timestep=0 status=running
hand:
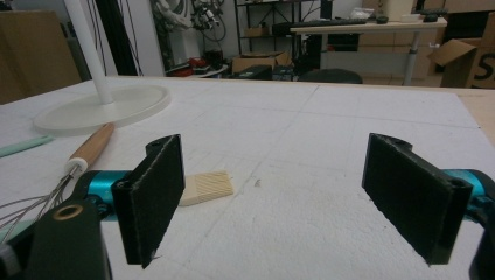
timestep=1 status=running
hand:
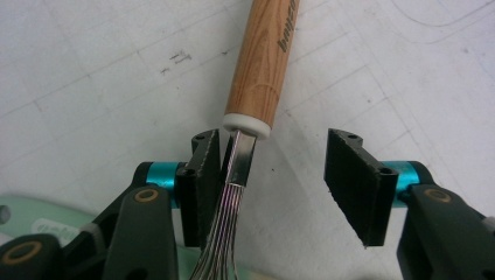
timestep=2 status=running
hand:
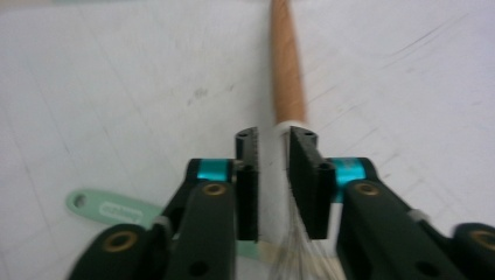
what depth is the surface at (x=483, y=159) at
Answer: 0.153 metres
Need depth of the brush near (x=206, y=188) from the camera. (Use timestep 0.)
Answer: 0.207 metres
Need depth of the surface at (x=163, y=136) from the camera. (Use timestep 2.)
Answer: 0.154 metres
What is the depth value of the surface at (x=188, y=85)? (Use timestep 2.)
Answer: 0.166 metres
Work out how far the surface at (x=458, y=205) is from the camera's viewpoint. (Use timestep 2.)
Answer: 0.143 metres
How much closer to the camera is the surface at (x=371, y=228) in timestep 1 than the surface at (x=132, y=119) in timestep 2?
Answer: 0.087 metres
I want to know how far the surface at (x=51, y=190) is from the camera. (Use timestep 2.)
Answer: 0.141 metres
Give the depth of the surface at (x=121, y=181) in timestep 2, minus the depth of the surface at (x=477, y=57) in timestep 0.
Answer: -1.017 metres
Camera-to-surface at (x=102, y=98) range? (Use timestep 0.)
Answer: 0.419 metres
